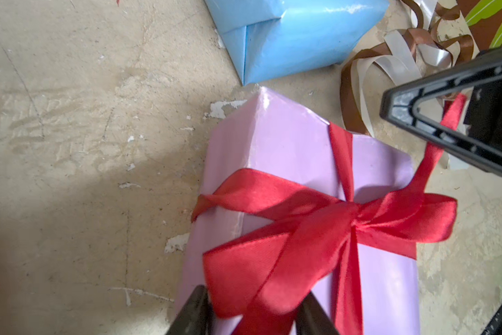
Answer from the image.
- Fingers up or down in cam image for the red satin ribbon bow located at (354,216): Up
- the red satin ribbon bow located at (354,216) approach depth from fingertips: 0.023 meters
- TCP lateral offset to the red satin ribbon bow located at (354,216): 0.046 meters right
